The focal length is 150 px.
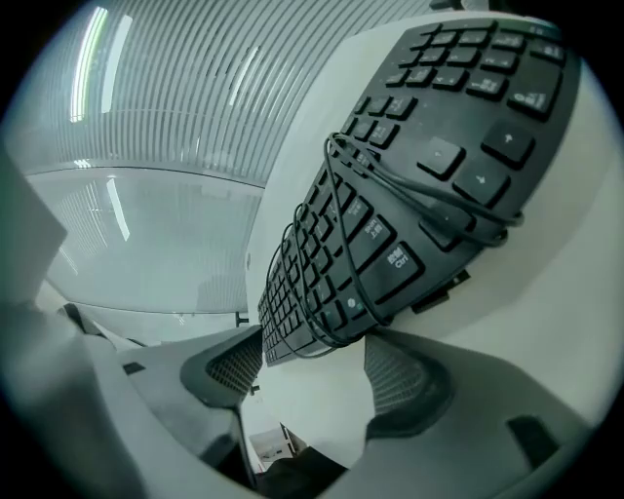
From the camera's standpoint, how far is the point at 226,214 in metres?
0.47

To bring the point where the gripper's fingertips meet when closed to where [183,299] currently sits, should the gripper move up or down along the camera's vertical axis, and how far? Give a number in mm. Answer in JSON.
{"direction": "down", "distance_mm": 253}

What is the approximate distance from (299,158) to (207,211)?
381mm

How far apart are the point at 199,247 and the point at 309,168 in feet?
1.84

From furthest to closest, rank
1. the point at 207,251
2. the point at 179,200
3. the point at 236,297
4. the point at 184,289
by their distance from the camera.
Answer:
the point at 236,297 → the point at 184,289 → the point at 207,251 → the point at 179,200

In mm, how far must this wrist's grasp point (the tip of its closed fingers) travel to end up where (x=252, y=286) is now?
441

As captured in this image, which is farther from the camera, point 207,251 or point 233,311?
point 233,311

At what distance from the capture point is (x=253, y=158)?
1.181 feet

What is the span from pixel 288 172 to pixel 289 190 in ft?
0.16

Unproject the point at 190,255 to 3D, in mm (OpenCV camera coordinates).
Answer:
(-532, 20, 529)

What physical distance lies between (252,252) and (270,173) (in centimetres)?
28.0

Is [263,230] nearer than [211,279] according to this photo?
Yes

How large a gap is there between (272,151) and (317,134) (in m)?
0.22

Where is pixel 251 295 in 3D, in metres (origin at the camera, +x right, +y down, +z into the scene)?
(-0.227, 0.163, 0.501)

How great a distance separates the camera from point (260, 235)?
0.43 metres

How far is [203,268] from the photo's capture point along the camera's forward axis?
0.61 meters

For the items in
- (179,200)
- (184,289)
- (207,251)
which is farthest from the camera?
(184,289)

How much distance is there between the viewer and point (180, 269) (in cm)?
55.8

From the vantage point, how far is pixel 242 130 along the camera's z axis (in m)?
0.29

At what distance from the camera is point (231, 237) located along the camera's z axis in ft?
1.79

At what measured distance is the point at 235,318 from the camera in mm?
1137

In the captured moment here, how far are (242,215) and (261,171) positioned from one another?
0.18 metres

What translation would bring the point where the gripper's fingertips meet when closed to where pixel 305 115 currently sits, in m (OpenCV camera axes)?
(-0.009, -0.339, 0.137)

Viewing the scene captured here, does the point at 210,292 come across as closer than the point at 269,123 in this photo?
No

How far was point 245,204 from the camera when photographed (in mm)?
462

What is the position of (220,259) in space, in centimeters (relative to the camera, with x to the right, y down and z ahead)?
(-42.5, 3.9, 61.1)
